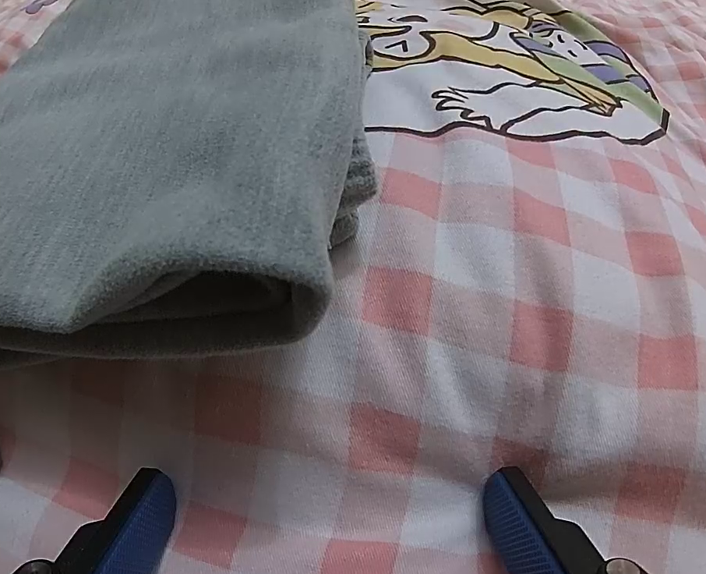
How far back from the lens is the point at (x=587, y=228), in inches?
4.9 in.
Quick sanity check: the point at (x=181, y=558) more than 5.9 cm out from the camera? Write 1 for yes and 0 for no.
1
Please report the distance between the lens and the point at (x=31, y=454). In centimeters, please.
10.2 cm.
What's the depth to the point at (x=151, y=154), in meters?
0.103 m.
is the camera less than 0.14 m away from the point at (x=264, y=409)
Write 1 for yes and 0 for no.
1
